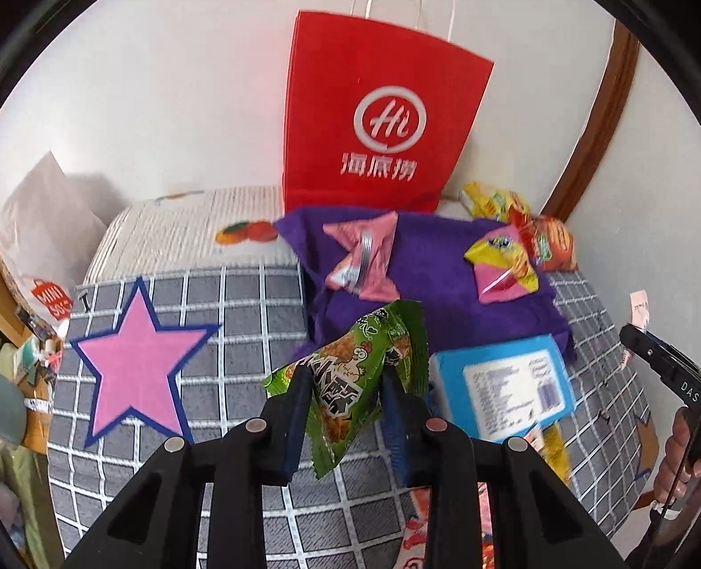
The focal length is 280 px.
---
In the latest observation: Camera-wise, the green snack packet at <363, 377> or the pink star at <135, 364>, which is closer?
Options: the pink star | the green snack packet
the green snack packet
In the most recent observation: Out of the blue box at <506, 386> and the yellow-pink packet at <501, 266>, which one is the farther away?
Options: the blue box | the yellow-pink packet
the yellow-pink packet
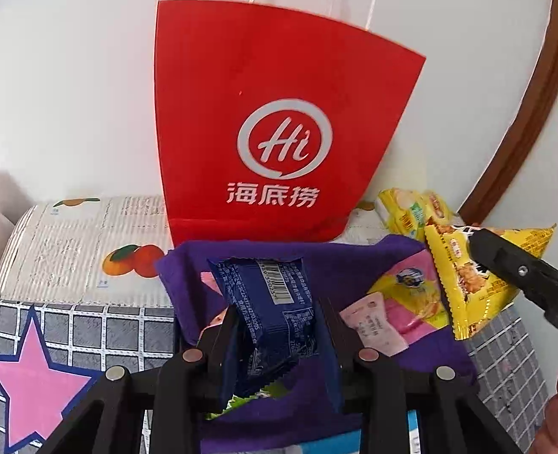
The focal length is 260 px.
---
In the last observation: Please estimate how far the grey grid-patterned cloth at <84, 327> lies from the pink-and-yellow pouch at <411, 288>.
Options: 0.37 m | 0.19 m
0.37 m
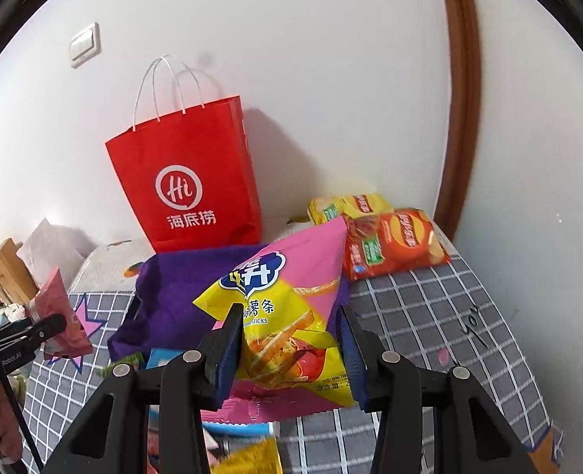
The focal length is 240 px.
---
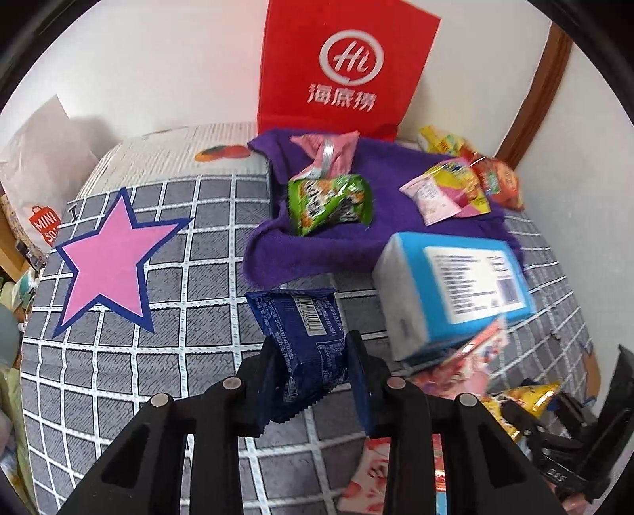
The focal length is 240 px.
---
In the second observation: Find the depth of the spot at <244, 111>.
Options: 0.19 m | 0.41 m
0.19 m
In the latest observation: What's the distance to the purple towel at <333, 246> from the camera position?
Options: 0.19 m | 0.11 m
0.19 m
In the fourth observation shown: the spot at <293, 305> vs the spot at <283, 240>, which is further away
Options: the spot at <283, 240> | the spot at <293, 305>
the spot at <283, 240>
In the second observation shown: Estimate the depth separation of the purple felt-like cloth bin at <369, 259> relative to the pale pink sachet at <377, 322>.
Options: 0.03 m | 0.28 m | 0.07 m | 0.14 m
0.07 m
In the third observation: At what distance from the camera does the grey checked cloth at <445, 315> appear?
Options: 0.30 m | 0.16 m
0.30 m
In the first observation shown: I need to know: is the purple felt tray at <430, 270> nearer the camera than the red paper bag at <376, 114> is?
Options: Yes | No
No
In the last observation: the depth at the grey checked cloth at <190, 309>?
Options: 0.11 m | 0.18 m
0.18 m
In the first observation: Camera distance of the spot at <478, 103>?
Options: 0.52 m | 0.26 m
0.26 m
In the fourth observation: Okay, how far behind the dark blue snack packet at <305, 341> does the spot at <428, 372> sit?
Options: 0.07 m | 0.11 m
0.07 m
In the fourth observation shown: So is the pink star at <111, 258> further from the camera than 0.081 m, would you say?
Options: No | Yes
Yes
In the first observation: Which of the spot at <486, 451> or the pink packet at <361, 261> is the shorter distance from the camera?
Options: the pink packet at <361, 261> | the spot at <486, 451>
the spot at <486, 451>
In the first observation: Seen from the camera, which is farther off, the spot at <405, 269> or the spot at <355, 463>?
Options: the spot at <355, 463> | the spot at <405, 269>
the spot at <405, 269>
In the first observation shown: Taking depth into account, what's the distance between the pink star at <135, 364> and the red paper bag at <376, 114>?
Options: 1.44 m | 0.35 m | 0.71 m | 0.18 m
0.35 m
